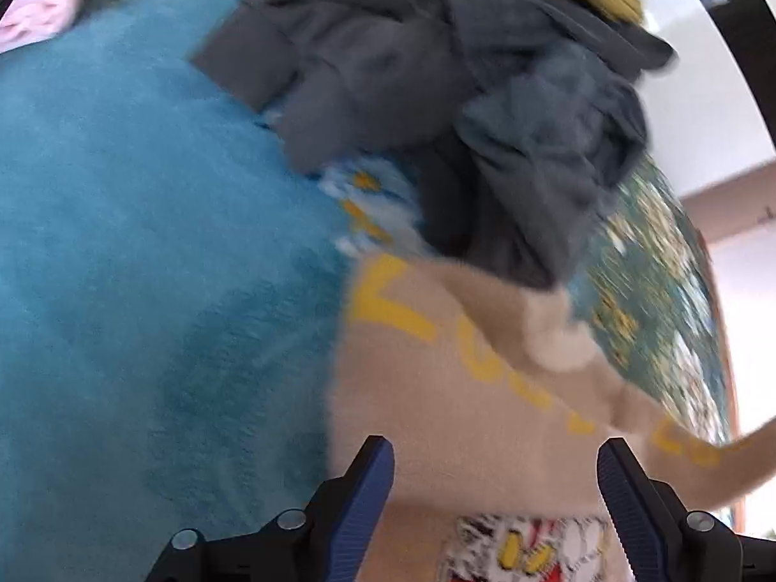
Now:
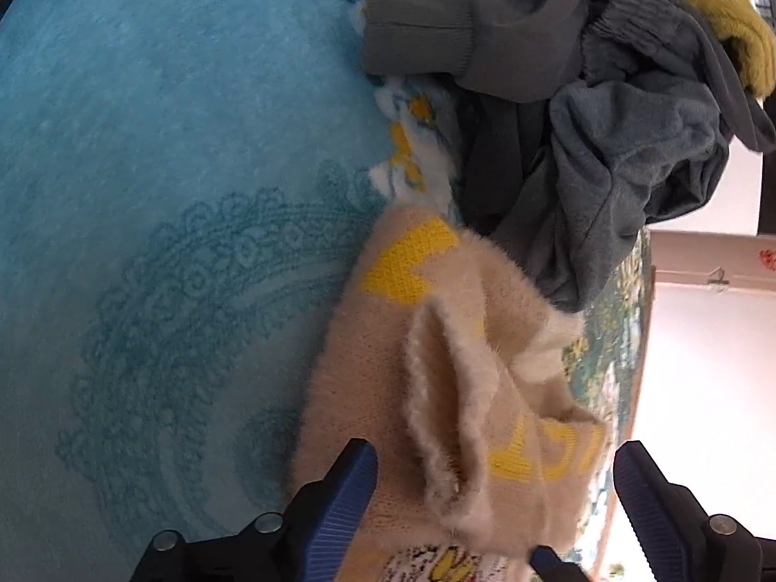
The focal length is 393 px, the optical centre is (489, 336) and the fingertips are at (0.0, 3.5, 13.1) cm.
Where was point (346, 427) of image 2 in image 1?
[363, 429]
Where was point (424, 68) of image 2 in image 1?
[332, 152]
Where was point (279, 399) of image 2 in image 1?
[308, 426]
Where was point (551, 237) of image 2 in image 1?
[509, 234]
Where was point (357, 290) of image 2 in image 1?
[345, 327]
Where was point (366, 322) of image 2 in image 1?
[358, 347]
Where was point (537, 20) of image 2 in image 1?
[399, 72]
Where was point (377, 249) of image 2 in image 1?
[352, 294]
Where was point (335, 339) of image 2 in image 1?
[338, 365]
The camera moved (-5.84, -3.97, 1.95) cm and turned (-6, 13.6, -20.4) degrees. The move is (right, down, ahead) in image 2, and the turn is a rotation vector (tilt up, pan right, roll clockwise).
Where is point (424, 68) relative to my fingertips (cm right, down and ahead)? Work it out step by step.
Same point in image 1: (332, 152)
Lens distortion: large, but it has little effect on this depth
With the camera's turn undone = (332, 152) rotated by (6, -13.6, 20.4) degrees = (298, 3)
Shift in x = 298 - 424 = -126 px
Pixels from centre = 298 - 489 = -191 px
Depth = (focal length * move right - pixels from centre * move ahead) / shift = (393 * (-5.84) - (-191) * 1.95) / (-126) = (-2295.12 - (-372.45)) / (-126) = -1922.67 / (-126) = 15.3 cm
Right of the camera ~ -3.1 cm
Down from the camera ~ -12.8 cm
Offset = (right, down, depth) - fingertips = (-3.1, -12.8, 15.3) - (0.0, 3.5, 13.1) = (-3.1, -16.3, 2.2) cm
Between the fingers? no
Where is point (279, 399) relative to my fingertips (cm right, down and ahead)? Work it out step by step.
Same point in image 1: (308, 426)
Lens distortion: large, but it has little effect on this depth
With the camera's turn undone = (308, 426) rotated by (6, -13.6, 20.4) degrees = (166, 299)
Shift in x = 166 - 279 = -113 px
Pixels from centre = 166 - 489 = -323 px
Depth = (focal length * move right - pixels from centre * move ahead) / shift = (393 * (-5.84) - (-323) * 1.95) / (-113) = (-2295.12 - (-629.85)) / (-113) = -1665.27 / (-113) = 14.7 cm
Right of the camera ~ -8.8 cm
Down from the camera ~ 2.7 cm
Offset = (right, down, depth) - fingertips = (-8.8, 2.7, 14.7) - (0.0, 3.5, 13.1) = (-8.8, -0.8, 1.6) cm
Between the fingers? no
